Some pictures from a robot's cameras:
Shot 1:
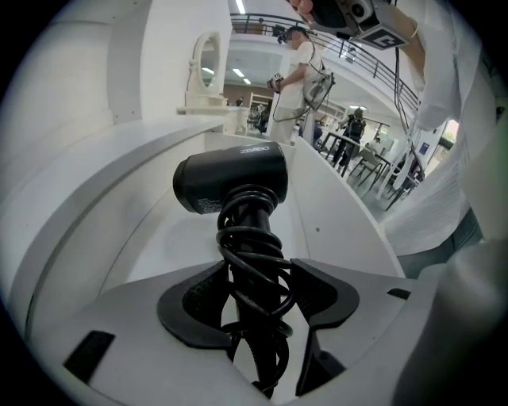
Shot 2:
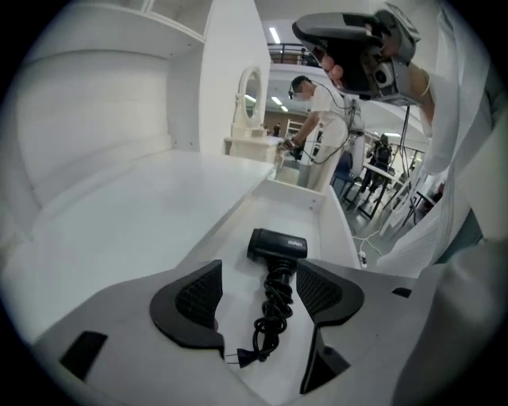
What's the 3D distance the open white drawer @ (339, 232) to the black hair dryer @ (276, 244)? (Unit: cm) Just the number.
14.4
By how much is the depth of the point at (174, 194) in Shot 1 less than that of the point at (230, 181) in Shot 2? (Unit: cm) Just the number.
6.3
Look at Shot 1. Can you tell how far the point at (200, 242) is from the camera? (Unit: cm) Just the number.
15.8
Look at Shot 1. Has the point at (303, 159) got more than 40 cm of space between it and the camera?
no
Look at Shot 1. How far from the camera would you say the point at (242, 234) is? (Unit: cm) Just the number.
9.4
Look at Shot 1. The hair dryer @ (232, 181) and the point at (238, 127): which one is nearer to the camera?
hair dryer @ (232, 181)
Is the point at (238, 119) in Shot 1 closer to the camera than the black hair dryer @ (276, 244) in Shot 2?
no
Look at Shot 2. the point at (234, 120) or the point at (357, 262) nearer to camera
point at (357, 262)
